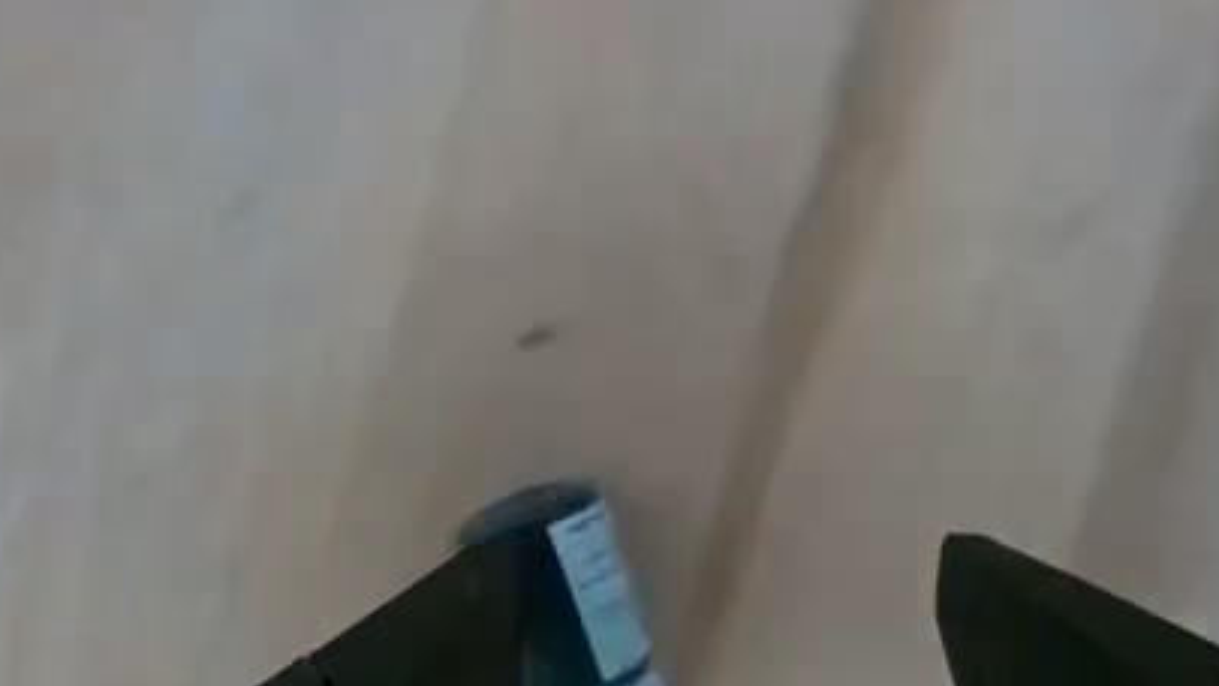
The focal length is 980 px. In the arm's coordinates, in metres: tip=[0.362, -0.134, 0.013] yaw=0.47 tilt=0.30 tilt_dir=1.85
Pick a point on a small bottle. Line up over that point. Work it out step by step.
Small bottle: at (579, 666)
Spot straight below the gripper: (709, 539)
Offset right in the image ≈ -0.018 m
Offset up in the image ≈ -0.010 m
Image right, in the arm's axes = (cos(yaw), sin(yaw)) = (cos(0.47), sin(0.47)) = (0.892, 0.453)
Image up, in the arm's axes = (-sin(yaw), cos(yaw)) = (-0.453, 0.892)
Move = offset right * image right + offset up * image up = -0.018 * (0.892, 0.453) + (-0.010) * (-0.453, 0.892) = (-0.012, -0.017) m
Goal = tip + move = (0.362, -0.134) + (-0.012, -0.017) = (0.350, -0.151) m
Length of the move = sqrt((-0.012)^2 + (-0.017)^2) = 0.021 m
Lined up to begin with (within 0.02 m)? 0.021 >= 0.02, so no
